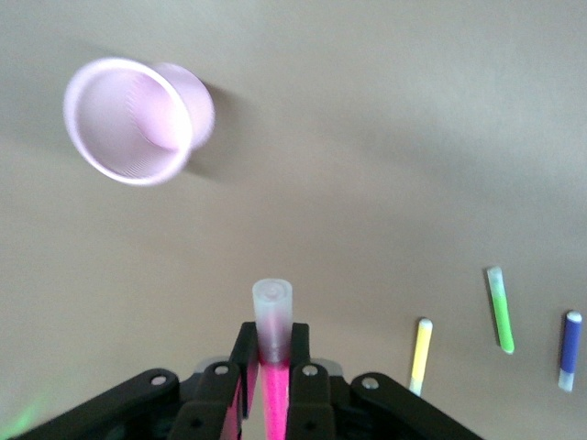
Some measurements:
Does the pink cup at (138, 119) fall at a range of less than 70 centimeters from the camera? Format: JSON
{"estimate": true}
Looking at this photo, is the pink marker at (272, 335) or pixel (227, 380) farther from where the picture was taken? Format: JSON
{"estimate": "pink marker at (272, 335)"}
camera to pixel (138, 175) distance pls
(in cm) Format: JSON
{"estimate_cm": 28.5}
How far does pixel (78, 310) lie from the point of view of this shot in cm? Format: JSON
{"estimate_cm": 45.1}
In terms of depth, which comes first from the camera: pixel (418, 255) or pixel (276, 370)? Format: JSON
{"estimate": "pixel (276, 370)"}
How far does the camera sit from pixel (115, 178) in cm? Format: JSON
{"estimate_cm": 27.6}
pixel (117, 268) further than 20 centimeters from cam
Format: JSON
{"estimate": true}
